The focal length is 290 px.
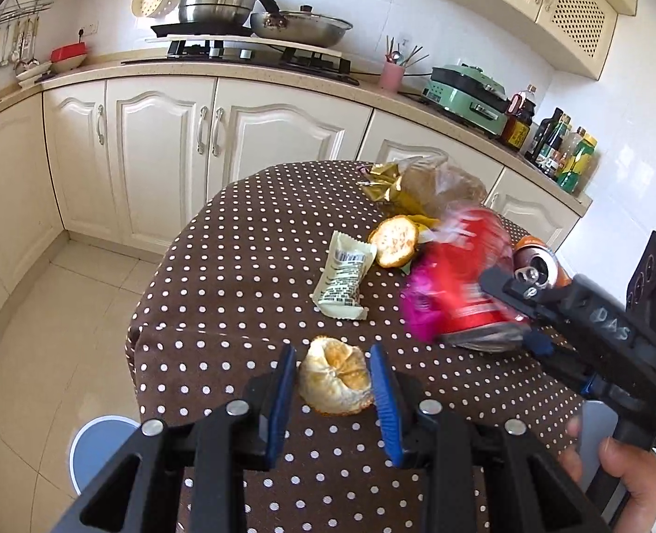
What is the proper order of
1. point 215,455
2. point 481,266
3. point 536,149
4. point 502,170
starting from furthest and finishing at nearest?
point 536,149, point 502,170, point 481,266, point 215,455

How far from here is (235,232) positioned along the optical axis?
0.723 ft

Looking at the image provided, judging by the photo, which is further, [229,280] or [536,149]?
[536,149]

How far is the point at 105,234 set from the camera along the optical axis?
944 millimetres

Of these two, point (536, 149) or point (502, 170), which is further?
point (536, 149)

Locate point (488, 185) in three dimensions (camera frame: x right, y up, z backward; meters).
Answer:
(0.465, 0.242, -0.721)

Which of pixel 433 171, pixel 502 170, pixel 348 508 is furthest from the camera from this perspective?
pixel 502 170

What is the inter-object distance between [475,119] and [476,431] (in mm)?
906

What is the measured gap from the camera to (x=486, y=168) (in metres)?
0.690

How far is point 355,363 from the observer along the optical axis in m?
0.113

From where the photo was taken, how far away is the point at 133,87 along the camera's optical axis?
572 millimetres

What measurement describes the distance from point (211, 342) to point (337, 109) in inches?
26.02

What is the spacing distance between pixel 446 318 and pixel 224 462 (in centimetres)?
15.1

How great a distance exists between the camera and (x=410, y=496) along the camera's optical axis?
0.103m

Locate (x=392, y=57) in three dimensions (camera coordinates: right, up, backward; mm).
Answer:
(246, 812, -875)

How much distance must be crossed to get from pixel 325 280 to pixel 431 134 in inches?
24.88

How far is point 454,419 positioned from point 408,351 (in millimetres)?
110

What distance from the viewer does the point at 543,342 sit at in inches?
6.71

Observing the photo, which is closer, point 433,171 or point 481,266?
point 481,266

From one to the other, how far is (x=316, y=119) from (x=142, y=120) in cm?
52.9

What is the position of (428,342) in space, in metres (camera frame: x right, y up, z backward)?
(0.067, -0.050, -0.180)

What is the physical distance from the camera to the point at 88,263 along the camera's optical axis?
0.947m

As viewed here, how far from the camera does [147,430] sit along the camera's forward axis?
5.9 centimetres
